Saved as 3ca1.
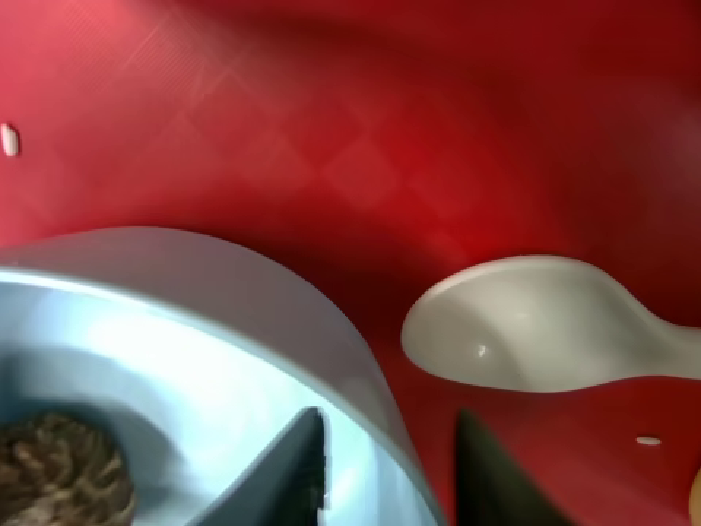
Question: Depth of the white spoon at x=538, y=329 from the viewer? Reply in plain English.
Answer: 9.7 cm.

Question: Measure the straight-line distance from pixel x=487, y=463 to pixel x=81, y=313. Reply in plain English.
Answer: approx 9.0 cm

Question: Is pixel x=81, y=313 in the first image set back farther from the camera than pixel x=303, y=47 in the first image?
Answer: yes

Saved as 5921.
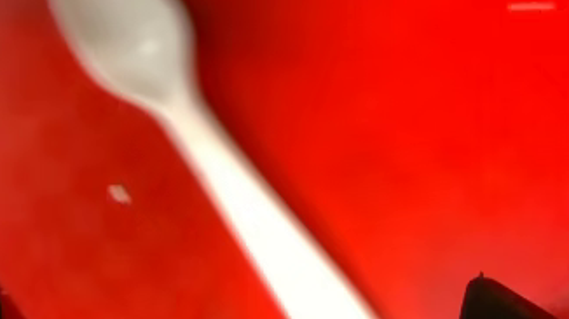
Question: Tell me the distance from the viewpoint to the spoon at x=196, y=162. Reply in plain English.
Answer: 17.1 cm, roughly.

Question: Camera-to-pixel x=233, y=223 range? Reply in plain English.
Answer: About 17.6 cm from the camera.

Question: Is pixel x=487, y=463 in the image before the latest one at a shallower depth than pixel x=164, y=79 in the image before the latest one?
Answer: yes

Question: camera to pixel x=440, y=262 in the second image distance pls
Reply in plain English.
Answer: Close to 18.1 cm.

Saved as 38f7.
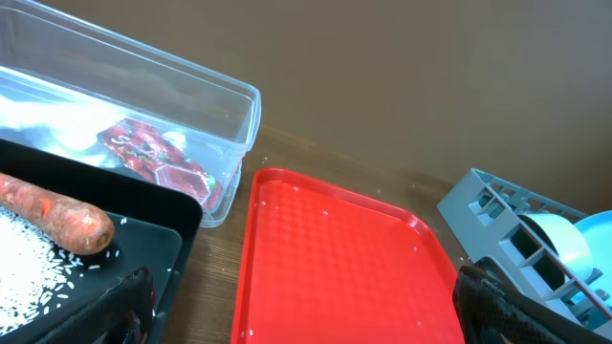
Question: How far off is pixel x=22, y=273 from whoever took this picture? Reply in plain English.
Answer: Close to 21.7 cm.

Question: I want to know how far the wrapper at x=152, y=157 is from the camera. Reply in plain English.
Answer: That's 32.1 cm.

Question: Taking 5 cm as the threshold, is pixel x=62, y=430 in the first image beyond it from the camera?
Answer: yes

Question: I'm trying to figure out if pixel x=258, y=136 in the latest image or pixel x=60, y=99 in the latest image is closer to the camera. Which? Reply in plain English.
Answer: Pixel x=60, y=99 in the latest image, by the look of it.

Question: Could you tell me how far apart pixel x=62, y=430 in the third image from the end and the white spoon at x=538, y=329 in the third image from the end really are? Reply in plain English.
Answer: Roughly 11.3 cm in a straight line.

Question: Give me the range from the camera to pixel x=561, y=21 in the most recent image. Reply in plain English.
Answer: Somewhere near 53.5 cm.

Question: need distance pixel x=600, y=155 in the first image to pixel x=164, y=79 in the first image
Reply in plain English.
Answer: Roughly 8.5 cm in a straight line.

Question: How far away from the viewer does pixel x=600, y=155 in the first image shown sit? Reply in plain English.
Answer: That's 9.1 cm.

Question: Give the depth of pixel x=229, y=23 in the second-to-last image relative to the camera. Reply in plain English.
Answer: Its depth is about 16.7 cm.

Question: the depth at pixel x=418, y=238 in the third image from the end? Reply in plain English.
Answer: Its depth is about 10.0 cm.

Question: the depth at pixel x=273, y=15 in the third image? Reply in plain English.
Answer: It's 51.0 cm away.

